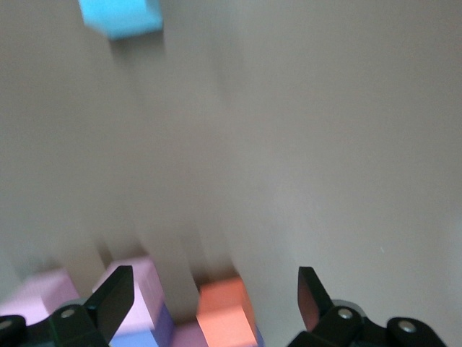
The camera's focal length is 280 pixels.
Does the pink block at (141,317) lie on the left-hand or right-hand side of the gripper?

left

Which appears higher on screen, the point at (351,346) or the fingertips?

the fingertips

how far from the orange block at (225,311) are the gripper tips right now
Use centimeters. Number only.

20.9

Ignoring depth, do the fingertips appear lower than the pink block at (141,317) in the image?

no

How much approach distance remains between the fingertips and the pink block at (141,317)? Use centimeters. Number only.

17.6

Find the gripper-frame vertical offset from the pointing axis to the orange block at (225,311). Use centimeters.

12.0 down

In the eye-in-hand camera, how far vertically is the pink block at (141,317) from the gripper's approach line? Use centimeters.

13.2 down

